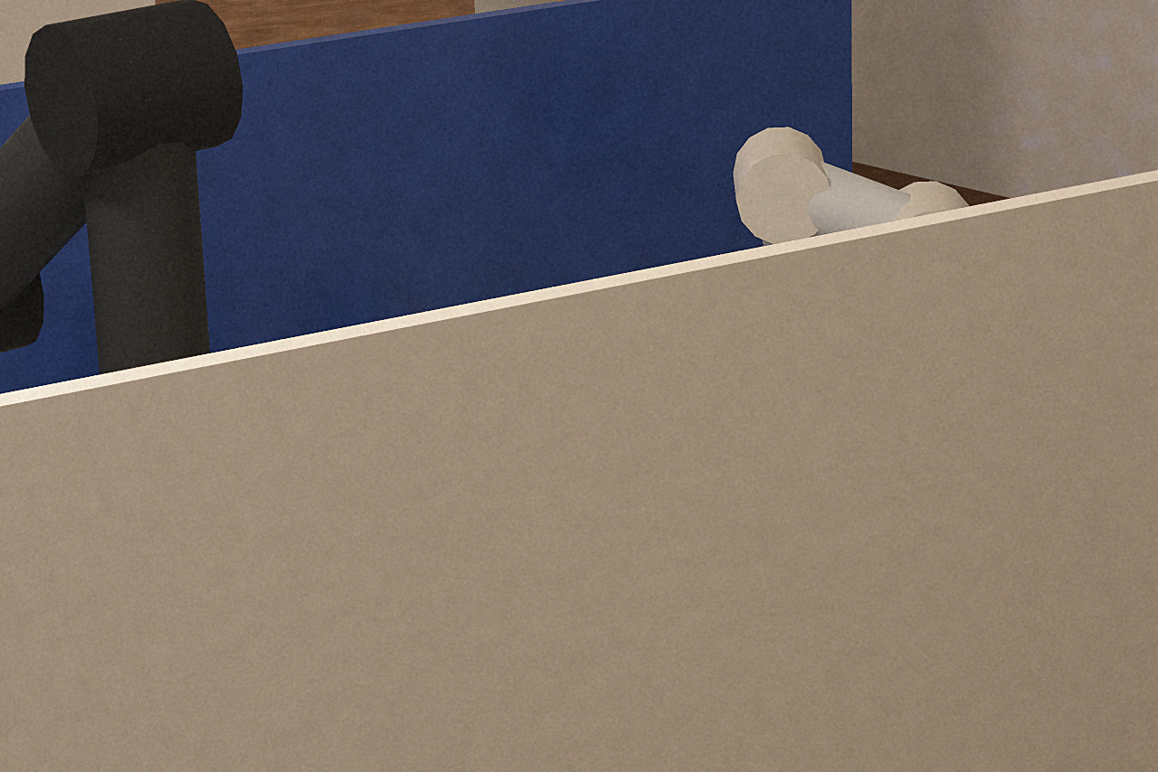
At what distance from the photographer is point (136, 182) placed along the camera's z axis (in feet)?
6.948

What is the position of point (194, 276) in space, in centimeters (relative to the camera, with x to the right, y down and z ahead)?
(-26.6, -7.6, 216.2)

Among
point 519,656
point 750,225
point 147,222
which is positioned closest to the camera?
point 519,656

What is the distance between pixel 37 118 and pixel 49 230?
91mm

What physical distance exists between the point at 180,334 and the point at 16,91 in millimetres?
711

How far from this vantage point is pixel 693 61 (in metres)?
3.120

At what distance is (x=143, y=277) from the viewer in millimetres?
2141

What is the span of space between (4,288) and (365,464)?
482mm

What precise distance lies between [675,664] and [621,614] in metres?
0.058

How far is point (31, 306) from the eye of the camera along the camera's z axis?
2.290 meters

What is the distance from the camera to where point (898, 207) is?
274.6 cm

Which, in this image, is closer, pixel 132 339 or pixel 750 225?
pixel 132 339

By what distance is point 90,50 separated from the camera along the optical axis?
207.0cm

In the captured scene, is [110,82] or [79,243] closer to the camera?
[110,82]

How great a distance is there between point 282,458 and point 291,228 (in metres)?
1.142

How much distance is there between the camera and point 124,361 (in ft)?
7.105

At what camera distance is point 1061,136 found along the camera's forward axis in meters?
6.402

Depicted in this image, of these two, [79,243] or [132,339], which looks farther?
[79,243]

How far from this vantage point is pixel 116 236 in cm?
213.3

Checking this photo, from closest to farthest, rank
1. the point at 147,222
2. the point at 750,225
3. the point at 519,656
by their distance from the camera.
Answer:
the point at 519,656, the point at 147,222, the point at 750,225

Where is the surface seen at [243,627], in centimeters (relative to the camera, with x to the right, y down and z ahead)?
(-19.9, 14.4, 186.3)

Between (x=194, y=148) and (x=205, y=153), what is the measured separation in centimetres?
76.3

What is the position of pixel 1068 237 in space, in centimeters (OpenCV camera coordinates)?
(32.4, -9.8, 207.2)
